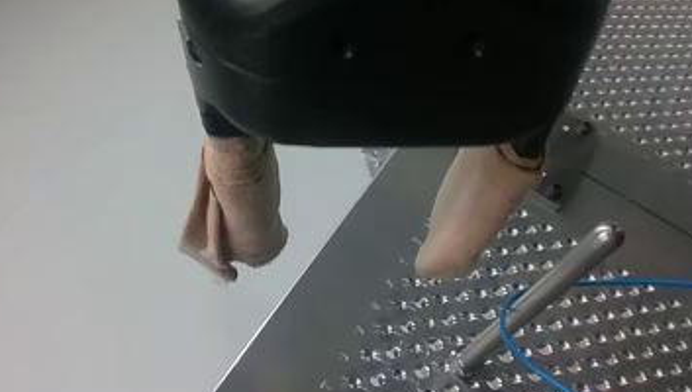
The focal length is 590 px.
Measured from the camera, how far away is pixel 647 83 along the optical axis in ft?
1.84

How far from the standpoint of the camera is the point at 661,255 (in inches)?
17.59

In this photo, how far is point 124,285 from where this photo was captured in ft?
1.14

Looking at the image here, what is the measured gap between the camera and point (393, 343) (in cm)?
36.1

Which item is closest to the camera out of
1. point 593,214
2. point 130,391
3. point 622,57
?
point 130,391

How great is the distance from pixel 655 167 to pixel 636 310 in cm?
14.4

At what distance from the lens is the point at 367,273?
1.262 ft

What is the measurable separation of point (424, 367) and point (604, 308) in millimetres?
140

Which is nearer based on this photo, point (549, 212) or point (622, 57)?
point (549, 212)

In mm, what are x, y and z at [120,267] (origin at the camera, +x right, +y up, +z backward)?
(-135, -43, -353)

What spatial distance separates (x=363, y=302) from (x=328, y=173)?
102 mm

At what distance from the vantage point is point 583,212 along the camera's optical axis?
1.492 feet

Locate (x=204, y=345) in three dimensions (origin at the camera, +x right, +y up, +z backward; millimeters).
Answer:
(-80, -85, -336)

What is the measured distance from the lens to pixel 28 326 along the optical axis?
0.32m

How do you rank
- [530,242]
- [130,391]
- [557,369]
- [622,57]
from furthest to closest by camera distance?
[622,57]
[530,242]
[557,369]
[130,391]

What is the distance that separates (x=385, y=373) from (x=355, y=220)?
0.344 ft

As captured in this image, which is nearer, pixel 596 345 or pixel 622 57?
pixel 596 345

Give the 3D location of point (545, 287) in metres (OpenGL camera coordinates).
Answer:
(0.091, -0.042, -0.275)

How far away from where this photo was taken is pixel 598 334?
0.40 metres

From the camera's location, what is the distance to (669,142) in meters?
0.52

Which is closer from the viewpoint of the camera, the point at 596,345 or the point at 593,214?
the point at 596,345

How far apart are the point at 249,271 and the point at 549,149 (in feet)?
0.85

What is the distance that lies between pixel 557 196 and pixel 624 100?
150 millimetres
